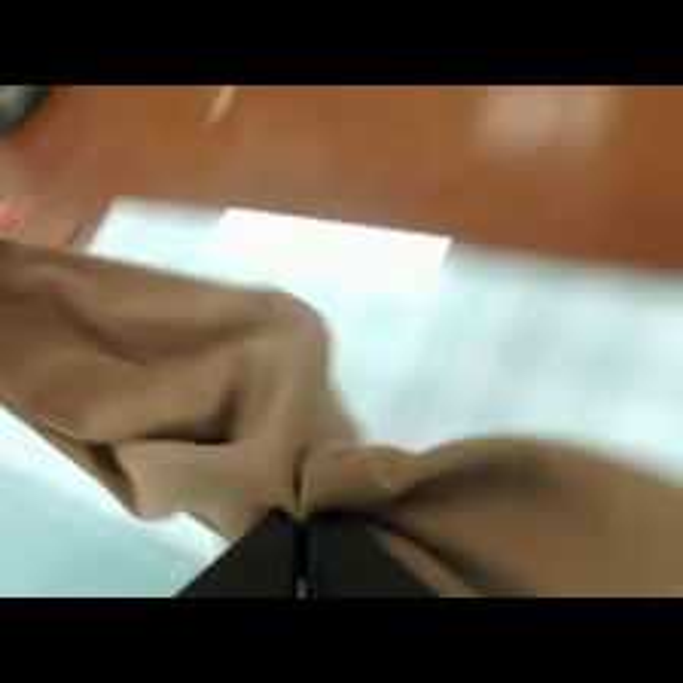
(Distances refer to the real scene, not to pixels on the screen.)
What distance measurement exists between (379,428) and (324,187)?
1.079 feet

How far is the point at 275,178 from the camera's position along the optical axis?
87.7cm

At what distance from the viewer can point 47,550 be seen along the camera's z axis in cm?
76.0

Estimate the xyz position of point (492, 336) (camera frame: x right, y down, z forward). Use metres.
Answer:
(0.185, -0.040, 0.661)

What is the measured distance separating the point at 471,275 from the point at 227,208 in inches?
13.46

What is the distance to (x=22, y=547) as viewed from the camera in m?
0.78

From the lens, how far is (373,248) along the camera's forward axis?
29.98 inches

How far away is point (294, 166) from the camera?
0.87 metres

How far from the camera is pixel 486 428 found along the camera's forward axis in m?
0.62

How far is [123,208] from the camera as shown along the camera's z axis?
3.186 ft

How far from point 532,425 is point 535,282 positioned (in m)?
0.15

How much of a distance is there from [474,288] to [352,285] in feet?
0.43

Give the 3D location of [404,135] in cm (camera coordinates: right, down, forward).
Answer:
(12.4, -28.3, 81.0)

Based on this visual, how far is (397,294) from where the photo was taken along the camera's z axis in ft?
2.37

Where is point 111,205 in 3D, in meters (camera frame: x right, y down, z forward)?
(-0.261, -0.245, 0.985)

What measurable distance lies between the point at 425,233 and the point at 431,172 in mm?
78

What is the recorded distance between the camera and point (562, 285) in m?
0.65

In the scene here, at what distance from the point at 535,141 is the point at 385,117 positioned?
0.19 meters

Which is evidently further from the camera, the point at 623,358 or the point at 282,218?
the point at 282,218

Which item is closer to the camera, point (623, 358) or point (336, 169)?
point (623, 358)

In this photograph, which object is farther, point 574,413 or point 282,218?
point 282,218
